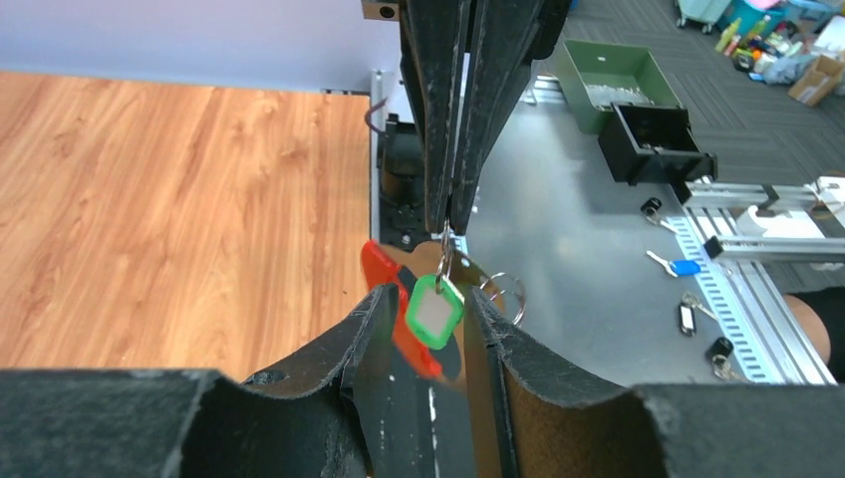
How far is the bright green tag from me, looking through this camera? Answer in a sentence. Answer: The camera is 0.15 m from the bright green tag.
